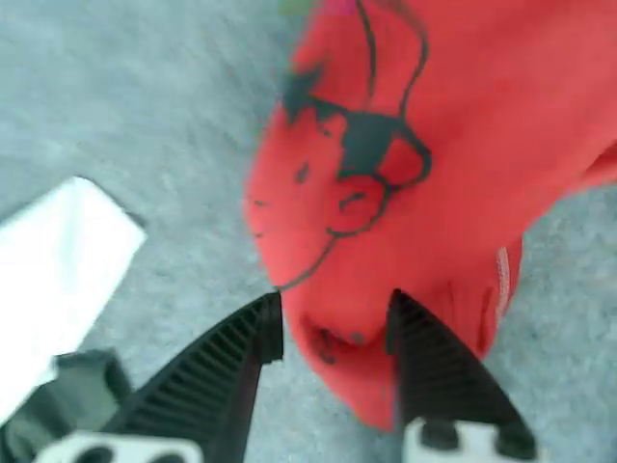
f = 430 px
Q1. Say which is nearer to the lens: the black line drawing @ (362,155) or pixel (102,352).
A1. black line drawing @ (362,155)

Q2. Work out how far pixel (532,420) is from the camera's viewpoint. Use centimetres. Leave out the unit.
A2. 23

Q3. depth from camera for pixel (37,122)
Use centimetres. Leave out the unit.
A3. 22

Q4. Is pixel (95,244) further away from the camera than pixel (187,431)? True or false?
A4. True.

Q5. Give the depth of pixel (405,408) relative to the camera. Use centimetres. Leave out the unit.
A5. 8

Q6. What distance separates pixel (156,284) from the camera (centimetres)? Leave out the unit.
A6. 23

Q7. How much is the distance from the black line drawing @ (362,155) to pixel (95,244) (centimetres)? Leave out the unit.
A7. 14

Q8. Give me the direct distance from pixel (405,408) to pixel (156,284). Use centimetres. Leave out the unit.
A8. 17

